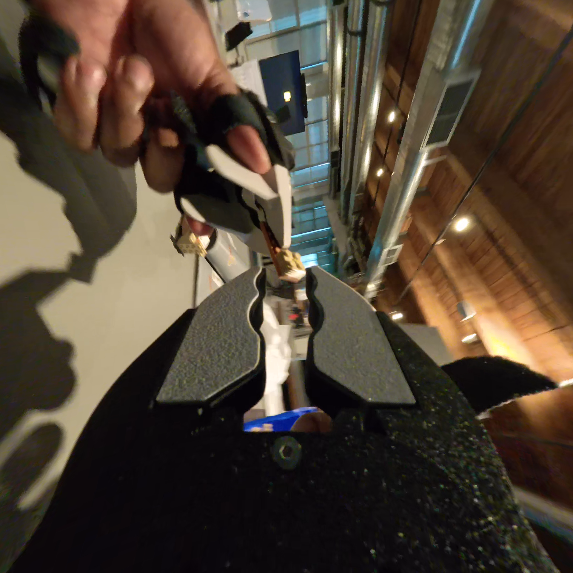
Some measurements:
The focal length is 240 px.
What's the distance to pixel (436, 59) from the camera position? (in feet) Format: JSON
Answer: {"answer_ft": 7.4}
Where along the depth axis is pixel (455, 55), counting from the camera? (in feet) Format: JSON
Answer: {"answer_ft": 7.0}
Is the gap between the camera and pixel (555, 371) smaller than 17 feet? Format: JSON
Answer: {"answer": true}
